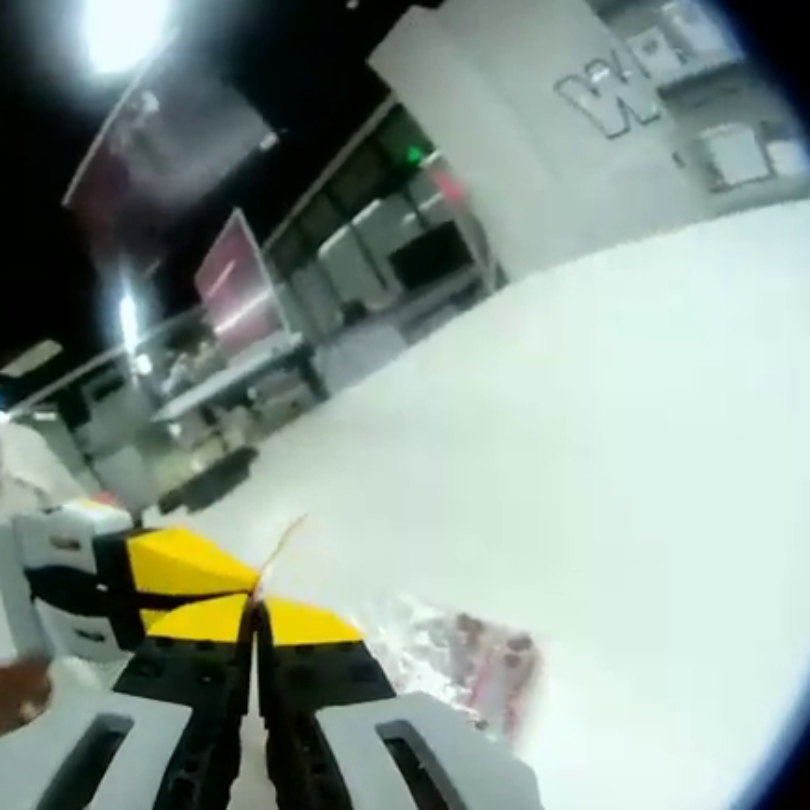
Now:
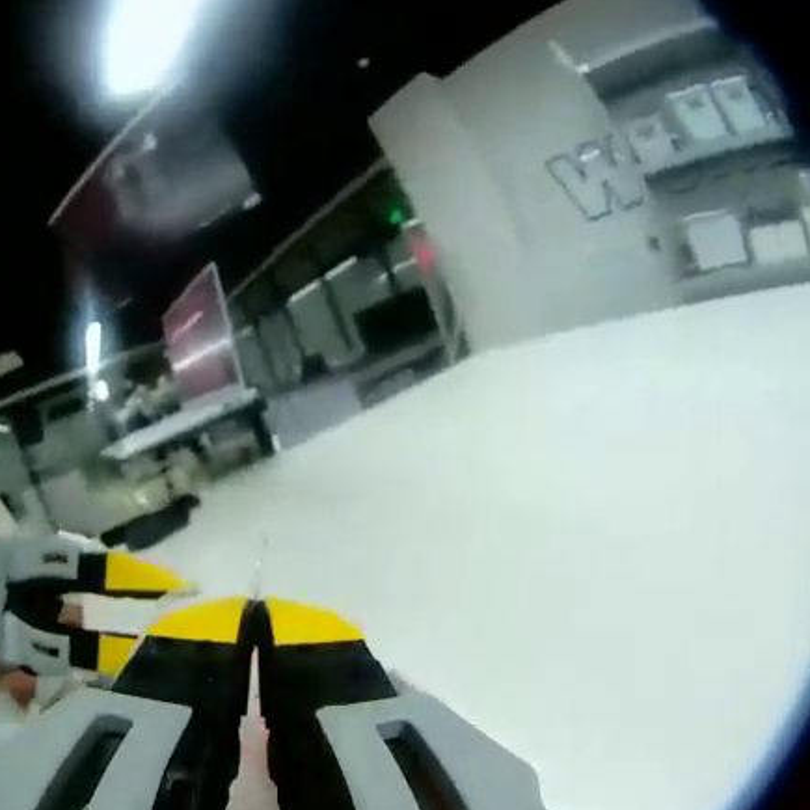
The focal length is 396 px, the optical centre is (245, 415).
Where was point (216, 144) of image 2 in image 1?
[221, 92]
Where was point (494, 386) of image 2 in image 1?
[541, 308]
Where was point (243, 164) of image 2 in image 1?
[252, 108]
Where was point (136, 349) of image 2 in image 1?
[174, 319]
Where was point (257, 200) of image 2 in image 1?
[274, 140]
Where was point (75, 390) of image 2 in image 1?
[117, 367]
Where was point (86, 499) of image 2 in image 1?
[142, 473]
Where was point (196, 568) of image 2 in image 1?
[259, 522]
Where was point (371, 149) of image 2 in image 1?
[377, 90]
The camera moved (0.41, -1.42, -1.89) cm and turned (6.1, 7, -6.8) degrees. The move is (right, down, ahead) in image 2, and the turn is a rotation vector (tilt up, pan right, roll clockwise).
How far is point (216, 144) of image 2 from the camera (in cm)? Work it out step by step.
Same point in image 1: (221, 92)
Lens distortion: too large to triangulate
Depth ≈ 56.5 cm
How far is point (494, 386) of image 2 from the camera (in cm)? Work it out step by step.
Same point in image 1: (541, 308)
Lens distortion: too large to triangulate
Depth ≈ 60.1 cm
